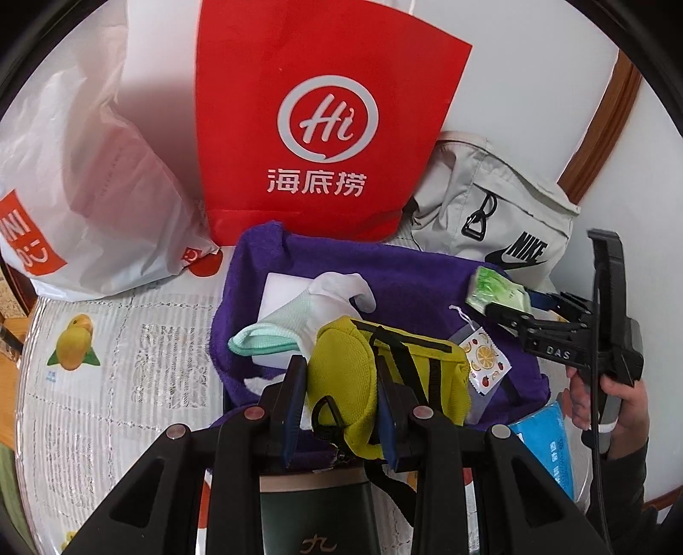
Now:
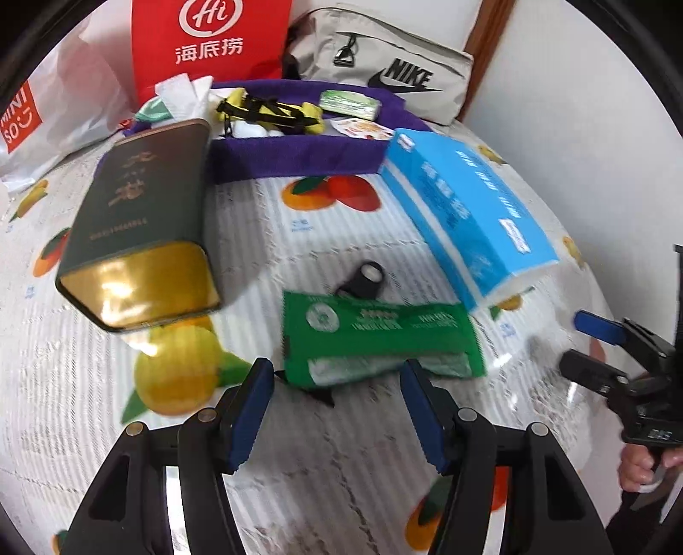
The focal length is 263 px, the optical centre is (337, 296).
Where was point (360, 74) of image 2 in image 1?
[483, 248]
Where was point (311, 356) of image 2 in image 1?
out of view
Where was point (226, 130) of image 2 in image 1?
hidden
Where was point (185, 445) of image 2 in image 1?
on the gripper
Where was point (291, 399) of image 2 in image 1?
out of view
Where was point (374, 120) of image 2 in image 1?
[487, 329]
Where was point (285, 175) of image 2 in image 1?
hidden
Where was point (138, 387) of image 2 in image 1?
out of view
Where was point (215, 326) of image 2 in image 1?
out of view
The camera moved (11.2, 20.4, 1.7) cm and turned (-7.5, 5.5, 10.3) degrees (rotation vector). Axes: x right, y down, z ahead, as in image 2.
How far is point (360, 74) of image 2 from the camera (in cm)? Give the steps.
Match in image 1: (483, 248)
Lens distortion: too large to triangulate
Depth: about 29.4 cm
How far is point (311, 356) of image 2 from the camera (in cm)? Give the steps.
Match in image 1: out of view, so can't triangulate
Depth: about 12.1 cm
